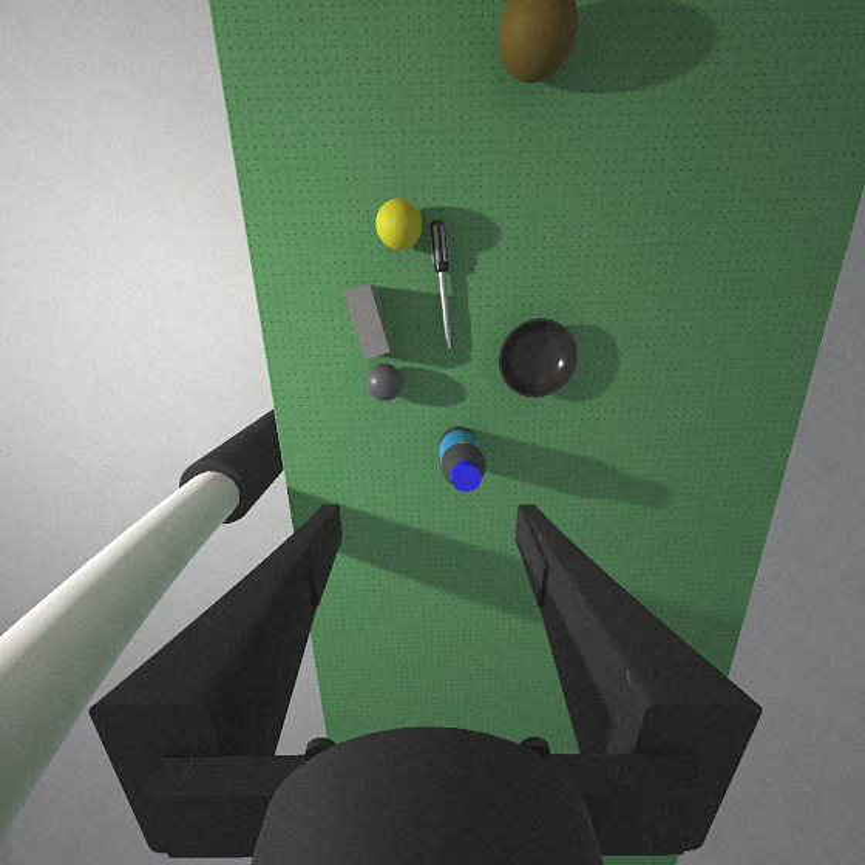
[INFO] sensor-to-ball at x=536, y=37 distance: 31.8 centimetres
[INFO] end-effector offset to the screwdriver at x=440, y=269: right by 1.3 centimetres, up by 10.6 centimetres and forward by 31.3 centimetres
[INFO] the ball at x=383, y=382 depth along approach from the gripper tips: 28.1 centimetres
